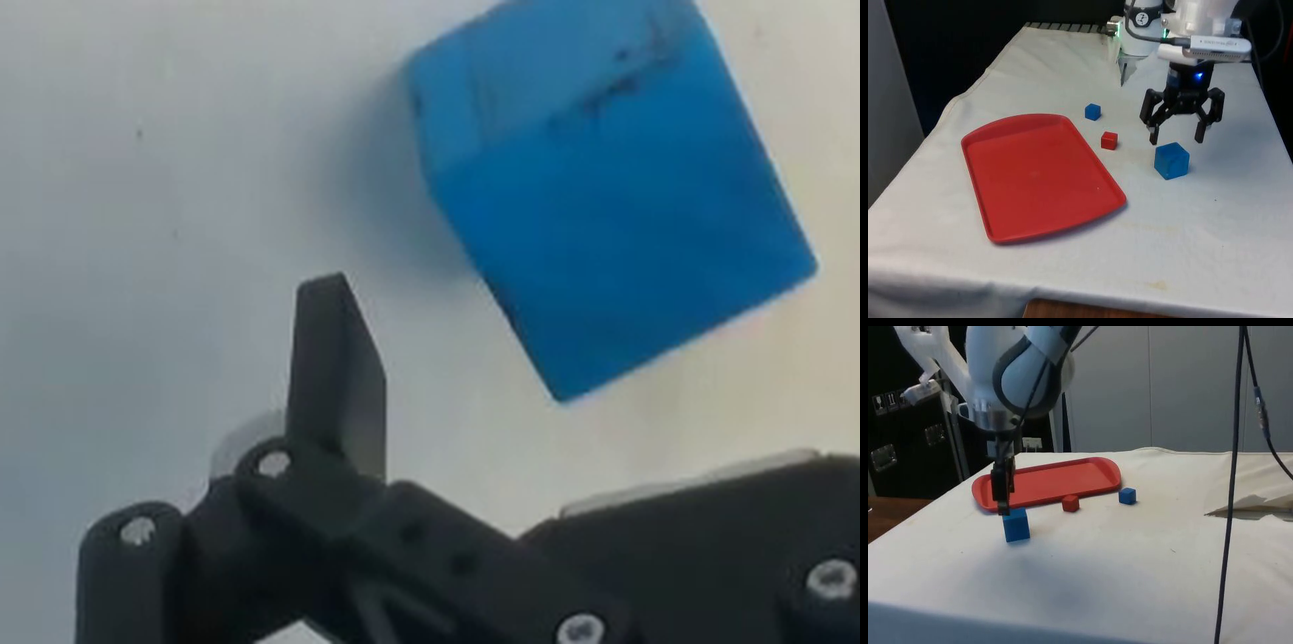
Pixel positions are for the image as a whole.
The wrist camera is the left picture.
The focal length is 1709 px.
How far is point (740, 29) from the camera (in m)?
0.309
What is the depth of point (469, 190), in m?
0.254
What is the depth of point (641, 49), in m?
0.251
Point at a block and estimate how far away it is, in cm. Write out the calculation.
Position in the image: (610, 162)
Endpoints: (459, 239), (740, 94)
Size in the image = √((740 − 459)² + (239 − 94)²) = 316 px
True size ≈ 4.6 cm
Distance = focal length × true size ÷ size in the image = 1709 × 4.6 ÷ 316 = 24.9 cm
